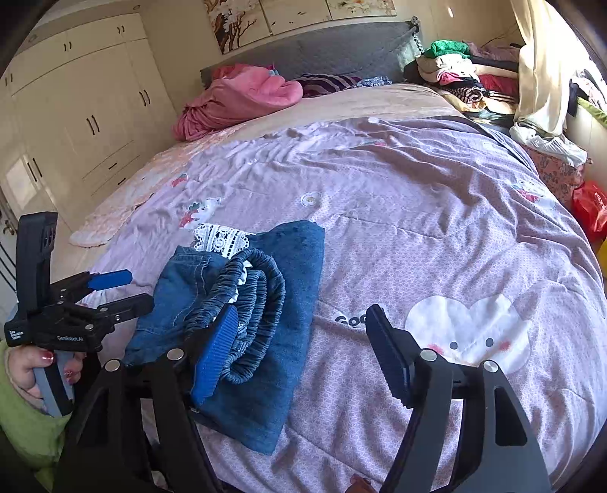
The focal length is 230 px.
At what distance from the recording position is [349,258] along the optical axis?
0.766 ft

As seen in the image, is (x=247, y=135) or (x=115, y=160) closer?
(x=247, y=135)

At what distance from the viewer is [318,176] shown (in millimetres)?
387

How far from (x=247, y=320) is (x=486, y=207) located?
0.29 m

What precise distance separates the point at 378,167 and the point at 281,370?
0.35m

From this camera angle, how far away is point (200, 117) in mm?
1341

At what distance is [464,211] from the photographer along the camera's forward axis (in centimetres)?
23.1

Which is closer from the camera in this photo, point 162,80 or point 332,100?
point 332,100

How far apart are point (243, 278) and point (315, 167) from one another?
30.5 centimetres

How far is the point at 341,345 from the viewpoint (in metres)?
0.17

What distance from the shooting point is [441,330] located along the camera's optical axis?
0.515 feet

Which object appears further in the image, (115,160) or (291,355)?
(115,160)

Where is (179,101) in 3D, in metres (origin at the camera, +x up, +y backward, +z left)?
(1.885, -2.219, 1.554)

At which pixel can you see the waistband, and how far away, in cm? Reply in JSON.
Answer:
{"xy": [251, 304], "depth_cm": 17.1}

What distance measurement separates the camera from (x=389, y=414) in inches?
4.85

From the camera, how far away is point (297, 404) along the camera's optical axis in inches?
5.89

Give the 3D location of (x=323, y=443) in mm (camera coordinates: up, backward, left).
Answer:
(-139, -123, -16)

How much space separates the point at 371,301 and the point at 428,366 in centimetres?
13.5
